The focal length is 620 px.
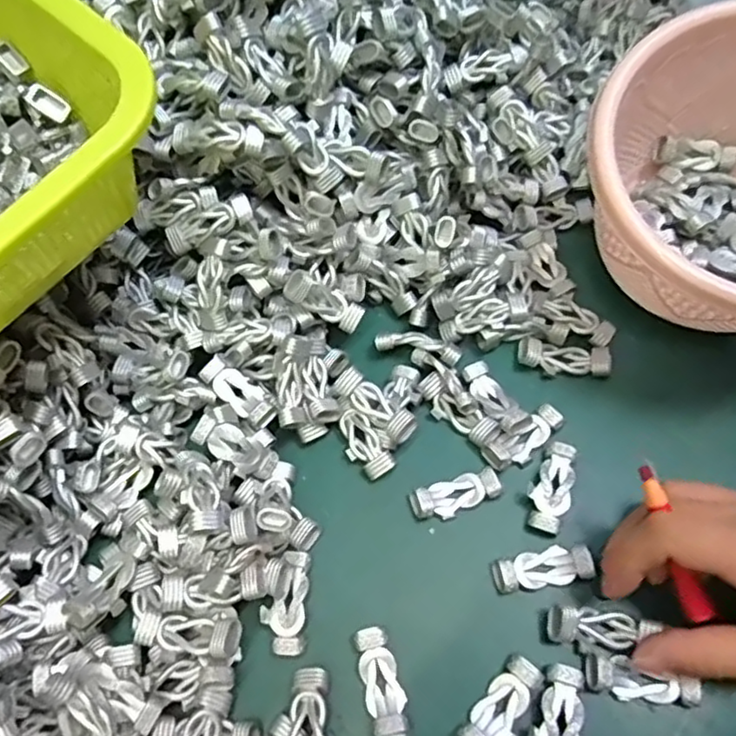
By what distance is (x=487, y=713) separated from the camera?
0.256 meters

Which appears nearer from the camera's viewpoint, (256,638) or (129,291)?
(256,638)

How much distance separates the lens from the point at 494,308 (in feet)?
1.067

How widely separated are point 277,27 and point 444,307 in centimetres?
16.0

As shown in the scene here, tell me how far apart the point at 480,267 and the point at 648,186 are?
9.9 cm

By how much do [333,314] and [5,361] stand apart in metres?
0.155

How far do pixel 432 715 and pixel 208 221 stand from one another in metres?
0.250

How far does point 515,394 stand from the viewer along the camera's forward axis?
32.1 centimetres

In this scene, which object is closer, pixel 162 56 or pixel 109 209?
pixel 109 209

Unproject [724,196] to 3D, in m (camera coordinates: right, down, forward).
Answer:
(0.184, -0.089, 0.336)

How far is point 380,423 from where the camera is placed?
30.5 centimetres

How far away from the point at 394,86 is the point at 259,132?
0.076 metres

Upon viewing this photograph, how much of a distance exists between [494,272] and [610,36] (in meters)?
0.195

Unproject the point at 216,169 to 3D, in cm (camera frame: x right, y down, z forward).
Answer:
(-7.5, -9.8, 30.4)

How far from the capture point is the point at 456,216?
0.343 meters

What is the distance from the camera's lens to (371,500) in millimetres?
298

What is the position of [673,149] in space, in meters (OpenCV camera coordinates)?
(0.161, -0.115, 0.341)

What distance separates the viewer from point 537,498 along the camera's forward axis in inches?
11.34

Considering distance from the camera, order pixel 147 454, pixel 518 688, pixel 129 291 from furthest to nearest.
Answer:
pixel 129 291
pixel 147 454
pixel 518 688

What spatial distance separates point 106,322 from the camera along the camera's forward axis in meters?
0.326

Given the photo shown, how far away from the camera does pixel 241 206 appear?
12.12 inches

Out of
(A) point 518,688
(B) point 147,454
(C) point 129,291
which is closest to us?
(A) point 518,688

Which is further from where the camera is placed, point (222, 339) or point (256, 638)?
point (222, 339)
